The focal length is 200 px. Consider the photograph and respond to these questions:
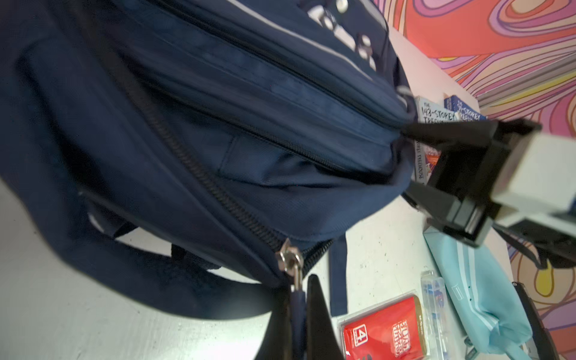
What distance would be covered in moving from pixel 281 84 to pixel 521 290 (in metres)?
0.699

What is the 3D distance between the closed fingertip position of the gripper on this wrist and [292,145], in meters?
0.074

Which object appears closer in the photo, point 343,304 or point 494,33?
point 343,304

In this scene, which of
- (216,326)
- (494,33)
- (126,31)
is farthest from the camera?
(494,33)

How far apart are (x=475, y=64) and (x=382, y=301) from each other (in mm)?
710

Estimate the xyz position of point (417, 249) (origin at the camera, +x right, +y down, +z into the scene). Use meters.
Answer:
(0.226, 0.117, 0.351)

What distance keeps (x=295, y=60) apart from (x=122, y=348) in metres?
0.230

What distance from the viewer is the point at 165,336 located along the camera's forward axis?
0.166 metres

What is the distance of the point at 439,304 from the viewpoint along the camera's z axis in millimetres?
335

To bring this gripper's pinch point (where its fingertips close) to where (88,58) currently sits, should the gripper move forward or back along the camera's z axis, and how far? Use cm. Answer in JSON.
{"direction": "back", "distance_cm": 1.8}

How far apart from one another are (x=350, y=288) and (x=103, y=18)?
1.026 feet

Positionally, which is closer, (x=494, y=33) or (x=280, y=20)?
(x=280, y=20)

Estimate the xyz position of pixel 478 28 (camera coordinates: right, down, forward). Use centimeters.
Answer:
(48.1, -35.2, 50.7)

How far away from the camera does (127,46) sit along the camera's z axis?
8.7cm

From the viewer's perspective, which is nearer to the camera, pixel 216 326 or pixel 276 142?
pixel 276 142

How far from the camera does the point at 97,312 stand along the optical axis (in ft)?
0.492

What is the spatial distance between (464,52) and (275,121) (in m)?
0.743

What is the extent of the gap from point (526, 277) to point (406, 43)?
671 millimetres

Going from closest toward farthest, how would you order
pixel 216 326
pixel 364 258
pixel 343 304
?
pixel 216 326 → pixel 343 304 → pixel 364 258

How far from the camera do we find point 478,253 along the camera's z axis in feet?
1.068

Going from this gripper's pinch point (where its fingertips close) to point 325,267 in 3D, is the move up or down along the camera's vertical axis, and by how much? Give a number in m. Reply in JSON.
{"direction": "down", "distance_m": 0.055}

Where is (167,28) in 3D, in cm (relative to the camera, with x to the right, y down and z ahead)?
(-5.8, -6.7, 9.7)

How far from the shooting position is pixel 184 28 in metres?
0.101

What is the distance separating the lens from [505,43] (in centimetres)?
53.5

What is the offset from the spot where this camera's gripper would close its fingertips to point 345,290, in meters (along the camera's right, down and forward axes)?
(0.074, 0.086, 0.165)

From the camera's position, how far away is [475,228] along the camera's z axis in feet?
0.556

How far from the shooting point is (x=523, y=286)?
18.25 inches
